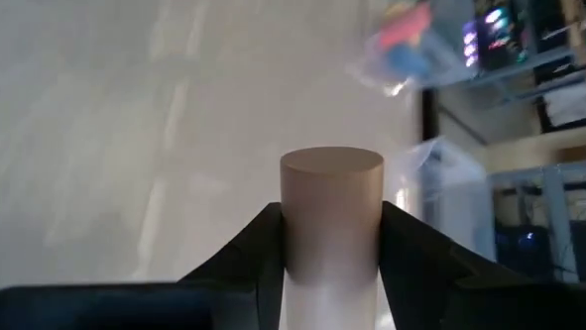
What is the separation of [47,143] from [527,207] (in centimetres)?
321.5

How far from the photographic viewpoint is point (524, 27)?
8.622 feet

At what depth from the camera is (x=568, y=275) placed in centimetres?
212.3

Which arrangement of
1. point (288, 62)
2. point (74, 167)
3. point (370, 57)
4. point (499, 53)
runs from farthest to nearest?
point (499, 53)
point (370, 57)
point (288, 62)
point (74, 167)

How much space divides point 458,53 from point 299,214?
0.452m

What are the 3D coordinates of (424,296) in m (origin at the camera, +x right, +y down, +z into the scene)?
(0.028, 0.028, 0.067)

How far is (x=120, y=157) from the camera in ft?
0.653

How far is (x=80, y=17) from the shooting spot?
198mm

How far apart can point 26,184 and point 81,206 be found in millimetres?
28

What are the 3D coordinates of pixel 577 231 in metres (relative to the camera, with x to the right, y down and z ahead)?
(2.000, 0.467, 2.207)

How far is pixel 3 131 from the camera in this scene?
6.49 inches

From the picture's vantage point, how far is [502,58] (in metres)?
2.728

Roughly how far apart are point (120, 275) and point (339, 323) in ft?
0.499

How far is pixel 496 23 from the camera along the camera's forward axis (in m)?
2.743

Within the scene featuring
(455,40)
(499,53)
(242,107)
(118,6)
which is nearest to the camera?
(118,6)

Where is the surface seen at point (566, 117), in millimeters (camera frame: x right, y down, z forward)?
(3731, -648, 4298)

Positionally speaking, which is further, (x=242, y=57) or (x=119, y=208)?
(x=242, y=57)

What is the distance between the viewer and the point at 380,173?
8.8cm

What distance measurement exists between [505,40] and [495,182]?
1.228 metres

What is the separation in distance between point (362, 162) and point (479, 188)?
34.7 cm

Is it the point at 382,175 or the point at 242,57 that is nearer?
the point at 382,175

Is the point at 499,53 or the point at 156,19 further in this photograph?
the point at 499,53

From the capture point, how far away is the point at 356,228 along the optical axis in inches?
3.37
